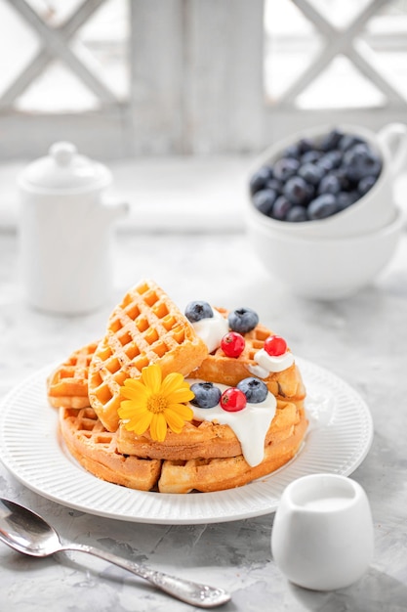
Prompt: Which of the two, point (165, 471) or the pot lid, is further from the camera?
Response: the pot lid

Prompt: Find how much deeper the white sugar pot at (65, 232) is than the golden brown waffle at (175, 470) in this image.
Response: 20.8 cm

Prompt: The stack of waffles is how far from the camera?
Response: 70.4 cm

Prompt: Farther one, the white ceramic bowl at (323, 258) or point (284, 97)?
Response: point (284, 97)

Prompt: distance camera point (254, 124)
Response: 117.1 cm

